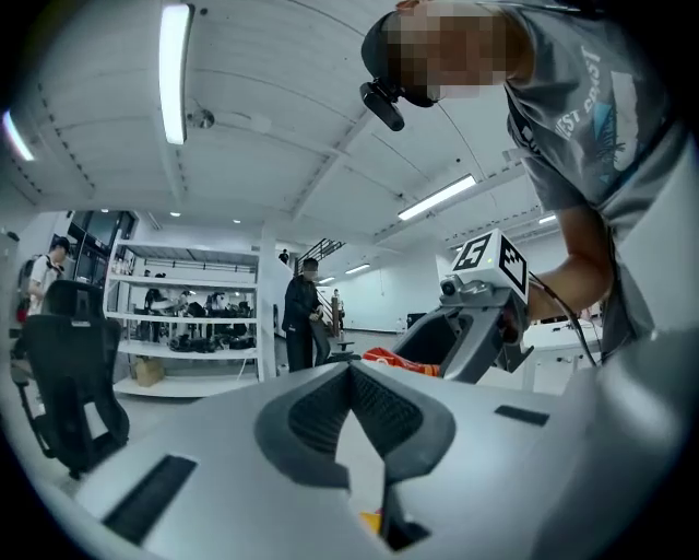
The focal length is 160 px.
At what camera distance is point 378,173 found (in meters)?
2.144

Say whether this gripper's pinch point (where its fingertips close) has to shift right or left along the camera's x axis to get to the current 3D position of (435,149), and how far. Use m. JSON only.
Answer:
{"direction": "right", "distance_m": 1.109}

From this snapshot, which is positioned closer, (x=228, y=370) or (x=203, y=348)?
(x=203, y=348)

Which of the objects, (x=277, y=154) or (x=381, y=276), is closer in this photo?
(x=277, y=154)

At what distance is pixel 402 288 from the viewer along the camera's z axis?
15.866 ft

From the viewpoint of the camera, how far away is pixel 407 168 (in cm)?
204.3

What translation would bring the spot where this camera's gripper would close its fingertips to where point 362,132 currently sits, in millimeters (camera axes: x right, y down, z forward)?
(122, -1558, 1222)

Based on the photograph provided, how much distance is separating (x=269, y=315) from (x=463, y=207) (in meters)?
4.315

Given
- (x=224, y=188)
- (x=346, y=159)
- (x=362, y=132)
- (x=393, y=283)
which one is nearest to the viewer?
(x=362, y=132)

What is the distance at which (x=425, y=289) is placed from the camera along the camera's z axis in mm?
4314

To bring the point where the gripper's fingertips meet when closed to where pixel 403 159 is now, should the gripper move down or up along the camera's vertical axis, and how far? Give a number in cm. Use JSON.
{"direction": "up", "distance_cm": 170.9}

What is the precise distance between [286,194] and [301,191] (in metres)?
0.267

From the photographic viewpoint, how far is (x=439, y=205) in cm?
273.1

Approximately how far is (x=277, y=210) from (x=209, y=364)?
3.103 m

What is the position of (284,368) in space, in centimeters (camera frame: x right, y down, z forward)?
(-105.9, 142.2, 241.8)

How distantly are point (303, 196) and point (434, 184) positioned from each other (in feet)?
7.238

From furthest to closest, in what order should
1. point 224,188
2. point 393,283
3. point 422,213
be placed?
point 393,283 → point 422,213 → point 224,188

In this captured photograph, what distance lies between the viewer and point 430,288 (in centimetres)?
420.2

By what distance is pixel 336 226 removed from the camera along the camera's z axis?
3.664 m

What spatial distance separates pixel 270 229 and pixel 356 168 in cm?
180.0

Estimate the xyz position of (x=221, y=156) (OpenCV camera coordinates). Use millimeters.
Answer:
(-1622, -1580, 1471)

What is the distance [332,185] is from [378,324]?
14.346ft

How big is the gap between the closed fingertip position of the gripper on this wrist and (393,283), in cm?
517.1

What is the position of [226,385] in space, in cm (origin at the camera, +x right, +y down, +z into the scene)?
(-160.1, 136.3, 164.3)

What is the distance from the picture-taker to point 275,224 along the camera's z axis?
9.234 feet

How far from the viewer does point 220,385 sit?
159.8 centimetres

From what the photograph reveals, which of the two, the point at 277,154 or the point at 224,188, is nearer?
the point at 277,154
